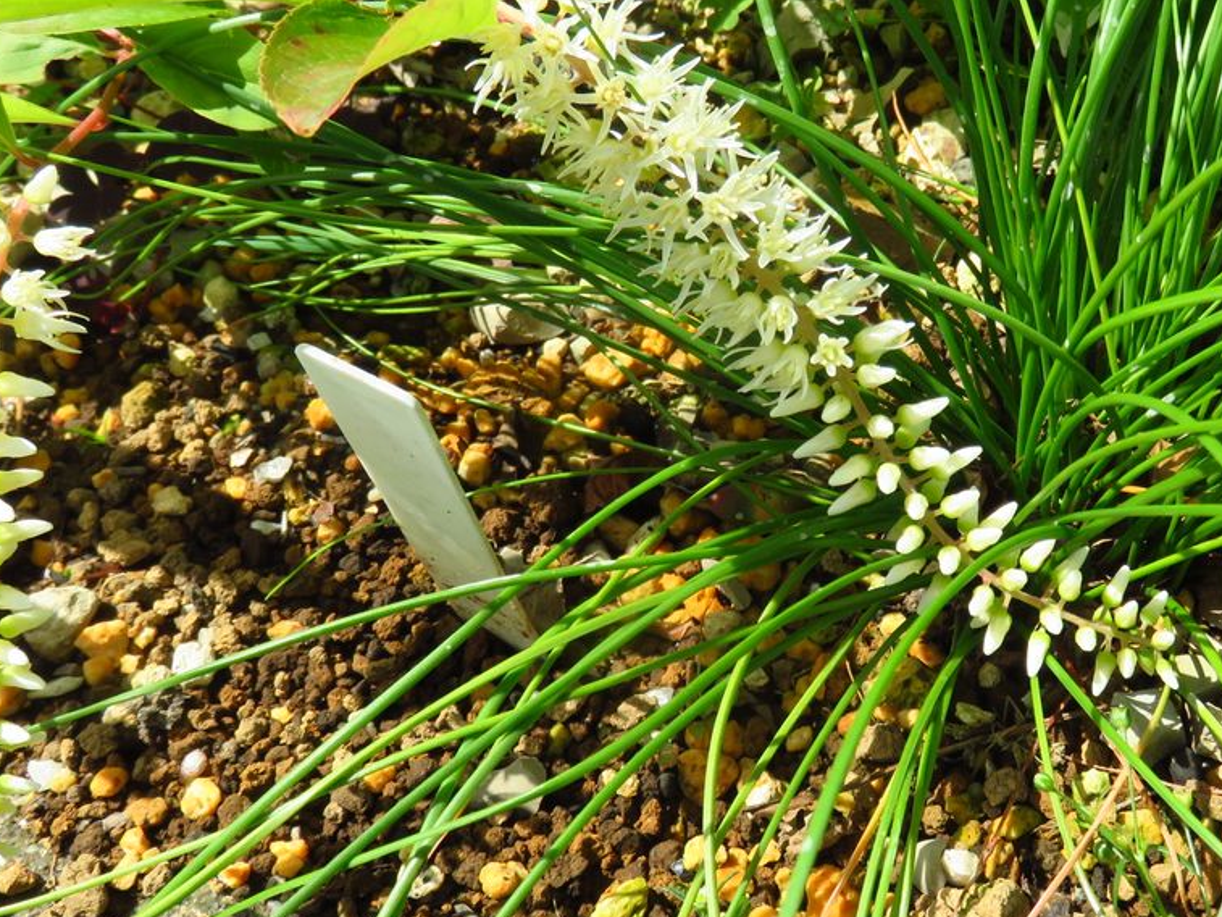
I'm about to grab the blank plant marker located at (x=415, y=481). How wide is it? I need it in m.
0.015 m.

